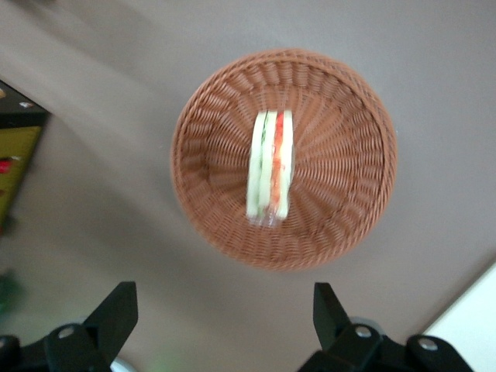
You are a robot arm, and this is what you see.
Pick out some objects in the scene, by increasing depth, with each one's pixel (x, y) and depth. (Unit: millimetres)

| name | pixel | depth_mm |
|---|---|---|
| wrapped sandwich | [271, 156] | 360 |
| yellow and black box | [22, 120] | 414 |
| round wicker basket | [345, 140] | 414 |

